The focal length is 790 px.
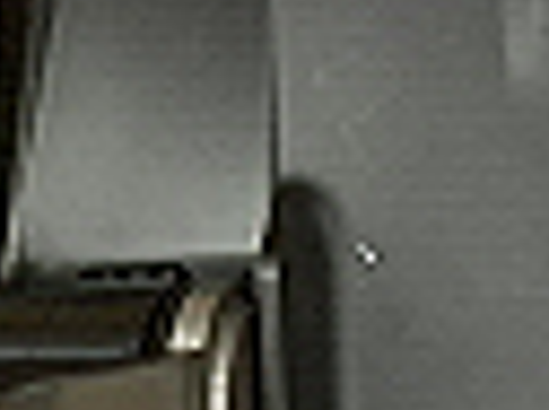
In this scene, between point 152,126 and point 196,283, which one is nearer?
point 196,283

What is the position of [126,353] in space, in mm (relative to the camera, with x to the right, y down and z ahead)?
(-60, 60, 318)

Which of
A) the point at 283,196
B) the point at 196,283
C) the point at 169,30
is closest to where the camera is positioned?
the point at 196,283

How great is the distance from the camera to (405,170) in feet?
1.335

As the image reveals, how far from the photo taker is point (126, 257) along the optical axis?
482mm

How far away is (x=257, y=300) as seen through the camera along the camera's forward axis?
1.205 ft

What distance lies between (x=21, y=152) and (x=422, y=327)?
0.942ft

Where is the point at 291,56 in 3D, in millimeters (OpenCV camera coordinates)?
(9, -82, 433)

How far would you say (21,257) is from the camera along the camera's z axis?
514mm

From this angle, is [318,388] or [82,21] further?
[82,21]

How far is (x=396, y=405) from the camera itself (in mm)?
390

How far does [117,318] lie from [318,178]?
138 mm

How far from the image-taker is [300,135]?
16.69 inches

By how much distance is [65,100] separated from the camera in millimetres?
516

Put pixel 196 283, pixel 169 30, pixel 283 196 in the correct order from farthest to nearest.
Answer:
pixel 169 30, pixel 283 196, pixel 196 283

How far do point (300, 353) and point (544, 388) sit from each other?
0.118 metres

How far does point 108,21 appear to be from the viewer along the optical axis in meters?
0.503

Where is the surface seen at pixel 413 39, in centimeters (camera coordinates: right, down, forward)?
(7.3, -8.7, 41.4)

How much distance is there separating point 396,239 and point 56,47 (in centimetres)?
26.7

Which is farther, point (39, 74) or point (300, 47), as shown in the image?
point (39, 74)

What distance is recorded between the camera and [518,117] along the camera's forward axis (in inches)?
15.63

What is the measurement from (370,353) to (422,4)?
183mm

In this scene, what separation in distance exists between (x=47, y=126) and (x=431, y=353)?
11.37 inches
